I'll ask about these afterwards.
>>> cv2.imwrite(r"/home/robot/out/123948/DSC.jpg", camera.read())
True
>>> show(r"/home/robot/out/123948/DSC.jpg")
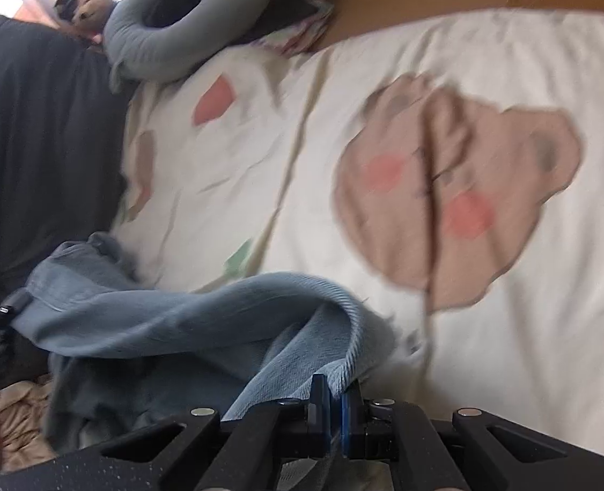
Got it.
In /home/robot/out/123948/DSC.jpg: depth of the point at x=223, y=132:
19 inches
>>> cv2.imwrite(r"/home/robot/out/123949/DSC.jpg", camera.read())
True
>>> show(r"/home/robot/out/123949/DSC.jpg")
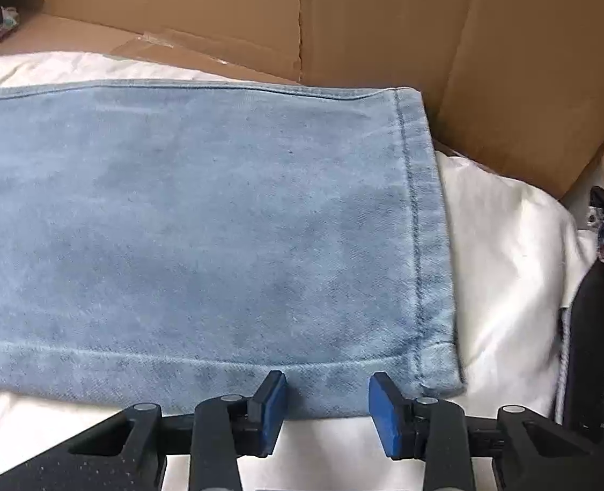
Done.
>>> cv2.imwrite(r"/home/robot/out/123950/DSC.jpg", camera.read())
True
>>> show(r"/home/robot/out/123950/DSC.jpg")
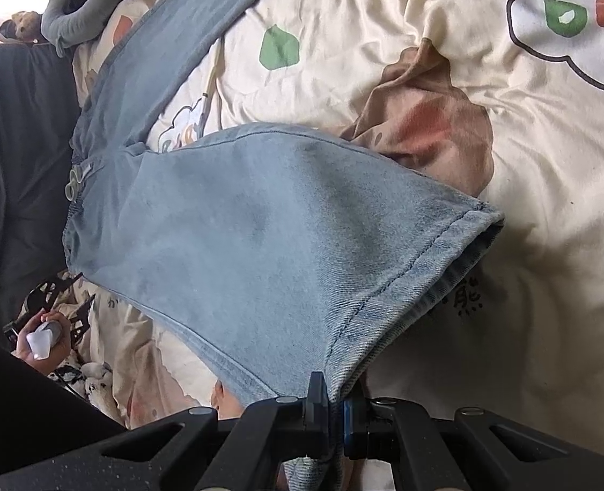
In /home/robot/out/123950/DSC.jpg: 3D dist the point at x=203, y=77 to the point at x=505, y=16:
16 inches
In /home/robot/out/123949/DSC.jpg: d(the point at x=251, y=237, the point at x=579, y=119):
8 inches
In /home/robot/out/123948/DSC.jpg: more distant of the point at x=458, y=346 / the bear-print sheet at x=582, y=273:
the point at x=458, y=346
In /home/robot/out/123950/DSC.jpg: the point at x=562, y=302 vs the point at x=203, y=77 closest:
the point at x=562, y=302
